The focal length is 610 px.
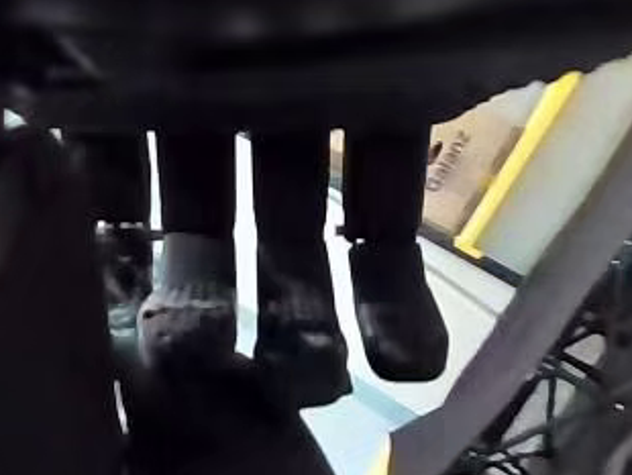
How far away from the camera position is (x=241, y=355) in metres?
0.11

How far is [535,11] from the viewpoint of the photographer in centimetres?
5.9

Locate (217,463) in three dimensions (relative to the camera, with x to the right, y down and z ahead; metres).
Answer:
(-0.014, 0.032, 0.085)

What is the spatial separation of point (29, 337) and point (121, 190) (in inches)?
2.55

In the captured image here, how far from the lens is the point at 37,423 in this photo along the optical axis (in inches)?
2.09

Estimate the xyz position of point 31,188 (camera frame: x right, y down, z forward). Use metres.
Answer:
(-0.026, -0.005, 0.053)

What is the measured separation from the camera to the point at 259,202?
0.12 metres

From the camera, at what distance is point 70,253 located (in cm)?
6.0

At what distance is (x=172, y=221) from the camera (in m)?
0.12

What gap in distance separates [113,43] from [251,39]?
12 mm

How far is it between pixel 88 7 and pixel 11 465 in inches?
1.58

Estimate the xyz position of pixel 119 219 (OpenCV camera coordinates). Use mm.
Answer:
(-37, -3, 114)

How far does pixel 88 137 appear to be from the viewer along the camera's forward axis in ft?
0.35

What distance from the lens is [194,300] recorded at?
4.40 inches

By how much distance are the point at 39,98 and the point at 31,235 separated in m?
0.01

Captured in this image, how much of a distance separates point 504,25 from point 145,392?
0.07 m

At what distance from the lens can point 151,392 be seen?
95mm
